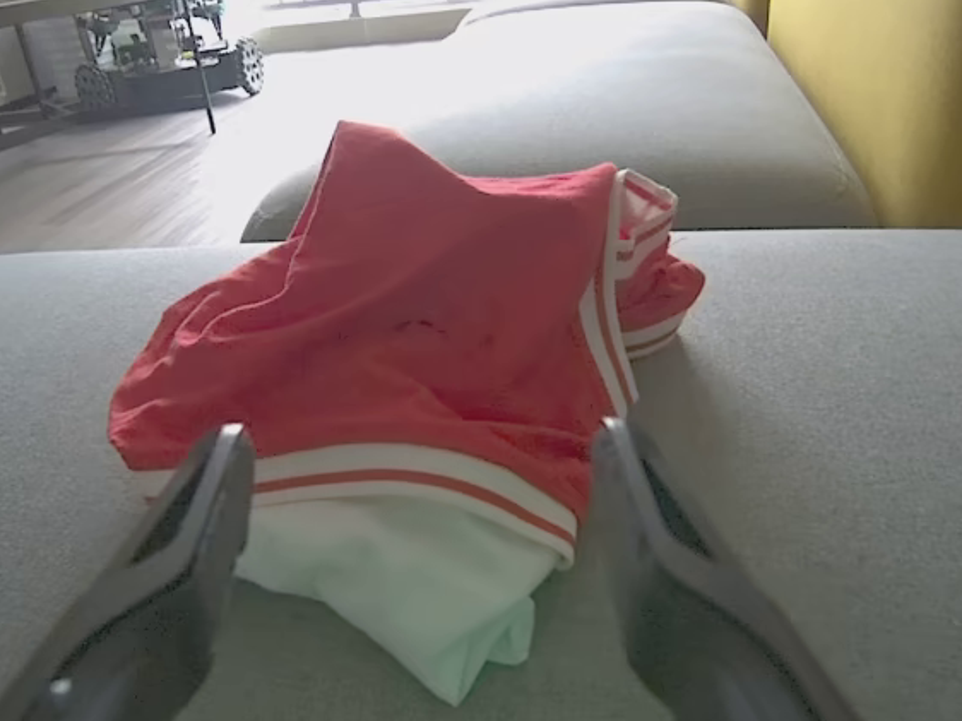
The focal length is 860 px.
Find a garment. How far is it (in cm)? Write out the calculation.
Pixel: (411, 348)
Opposite edges: (279, 590), (530, 179)
Span in pixels = √((530 - 279)² + (590 - 179)²) = 482 px
Real span ≈ 15.8 cm
Distance = focal length · real span / span in pixels = 860 · 15.8 / 482 = 28.2 cm
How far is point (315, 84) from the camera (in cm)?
312.6
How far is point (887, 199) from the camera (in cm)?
69.7
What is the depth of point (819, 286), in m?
0.419
